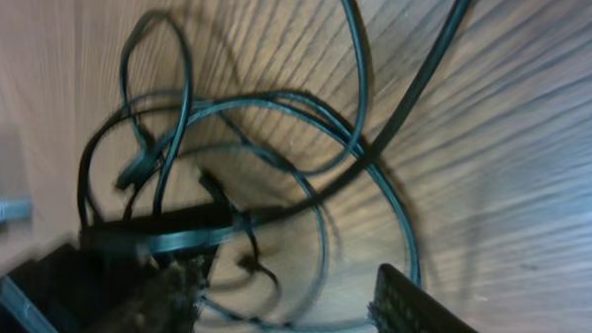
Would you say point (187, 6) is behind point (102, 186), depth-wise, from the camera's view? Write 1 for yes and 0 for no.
0

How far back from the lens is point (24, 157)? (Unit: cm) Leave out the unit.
57.9

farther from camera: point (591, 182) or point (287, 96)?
point (287, 96)

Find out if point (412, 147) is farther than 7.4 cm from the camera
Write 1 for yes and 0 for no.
1

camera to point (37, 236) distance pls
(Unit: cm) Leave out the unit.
77.1

